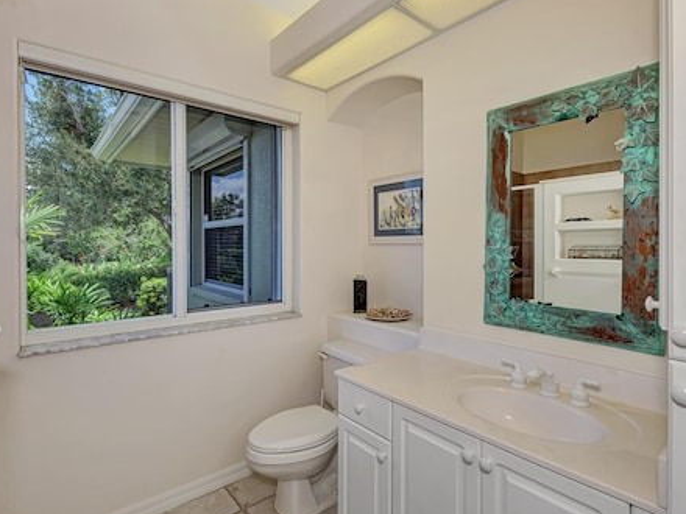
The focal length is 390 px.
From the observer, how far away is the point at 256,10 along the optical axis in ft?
7.29

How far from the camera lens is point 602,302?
1415 millimetres

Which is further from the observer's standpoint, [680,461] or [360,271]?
[360,271]

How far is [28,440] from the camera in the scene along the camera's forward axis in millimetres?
1682

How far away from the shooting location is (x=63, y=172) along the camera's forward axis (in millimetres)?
1816

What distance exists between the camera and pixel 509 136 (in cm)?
164

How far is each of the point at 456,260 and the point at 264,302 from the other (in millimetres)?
1271

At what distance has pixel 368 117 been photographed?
2669 mm

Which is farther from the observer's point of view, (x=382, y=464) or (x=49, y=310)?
(x=49, y=310)

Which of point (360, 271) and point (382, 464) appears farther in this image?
point (360, 271)

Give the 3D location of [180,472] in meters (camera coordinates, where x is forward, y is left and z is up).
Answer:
(2.07, 0.84, -1.11)

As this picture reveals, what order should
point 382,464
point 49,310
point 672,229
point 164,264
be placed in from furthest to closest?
point 164,264 → point 49,310 → point 382,464 → point 672,229

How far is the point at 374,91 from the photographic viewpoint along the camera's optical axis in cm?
236

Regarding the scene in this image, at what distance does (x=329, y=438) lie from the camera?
1905mm

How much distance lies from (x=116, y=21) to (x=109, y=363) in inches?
63.5

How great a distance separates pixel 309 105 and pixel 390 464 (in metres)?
2.09

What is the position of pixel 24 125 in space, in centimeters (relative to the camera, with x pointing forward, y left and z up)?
(166, 136, 57)

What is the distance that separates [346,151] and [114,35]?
144 centimetres

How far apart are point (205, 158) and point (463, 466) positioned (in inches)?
79.2

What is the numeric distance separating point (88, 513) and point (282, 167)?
2028 mm

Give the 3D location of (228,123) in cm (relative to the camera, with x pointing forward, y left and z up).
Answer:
(234, 69, 82)

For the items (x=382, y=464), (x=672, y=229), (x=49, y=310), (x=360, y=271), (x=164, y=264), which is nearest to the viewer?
(x=672, y=229)

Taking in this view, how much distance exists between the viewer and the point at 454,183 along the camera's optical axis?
1.85 metres
